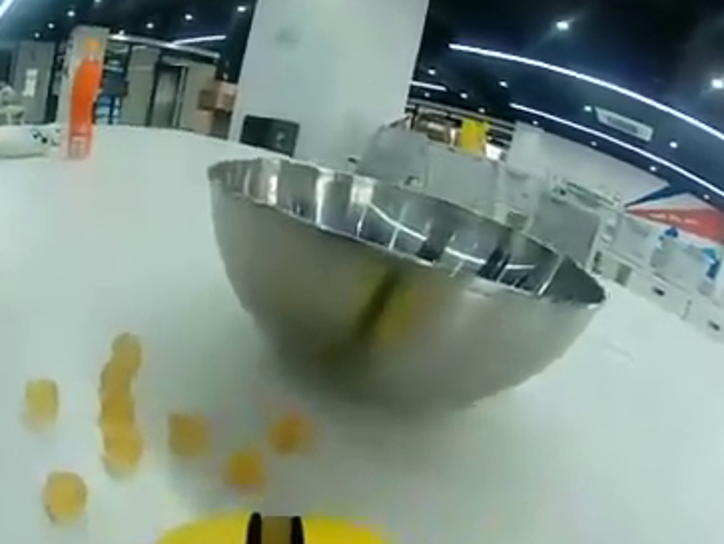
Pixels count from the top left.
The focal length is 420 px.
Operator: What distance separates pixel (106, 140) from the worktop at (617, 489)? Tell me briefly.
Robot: That's roughly 1.25 meters.
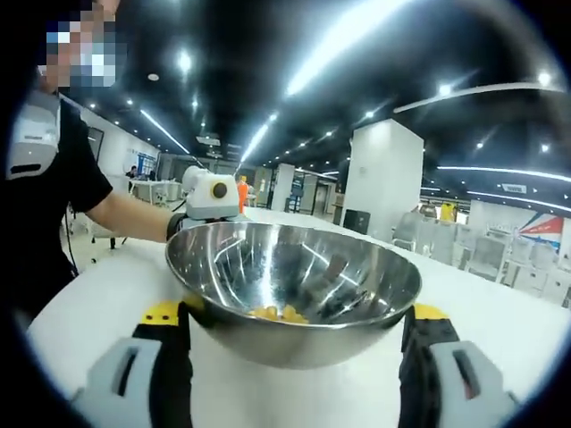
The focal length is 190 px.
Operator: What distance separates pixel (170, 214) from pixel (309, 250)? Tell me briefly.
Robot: That's roughly 0.28 meters.
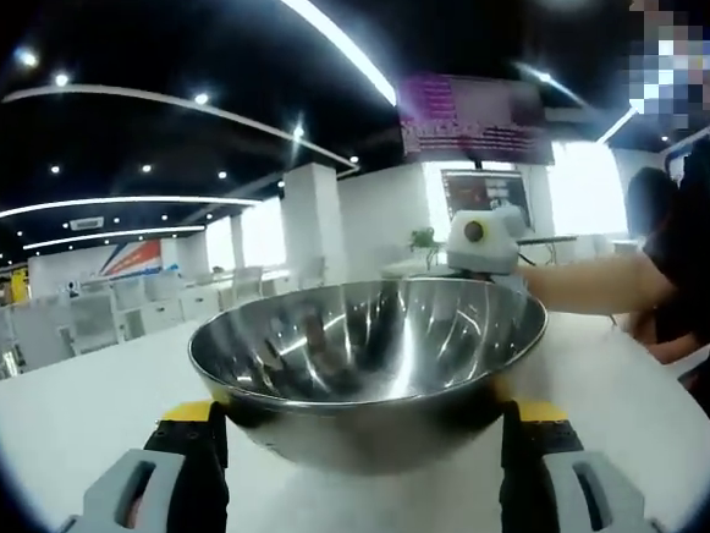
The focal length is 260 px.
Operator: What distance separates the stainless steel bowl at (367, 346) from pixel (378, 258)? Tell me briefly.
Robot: That's roughly 4.50 meters.
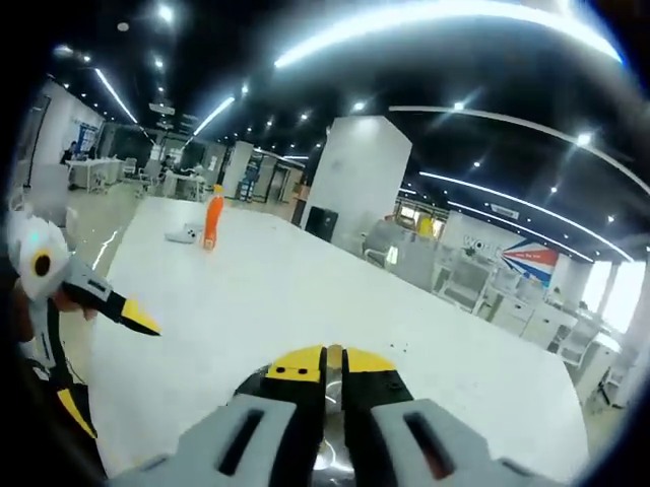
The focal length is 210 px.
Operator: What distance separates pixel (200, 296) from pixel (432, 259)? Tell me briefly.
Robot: That's roughly 2.05 meters.
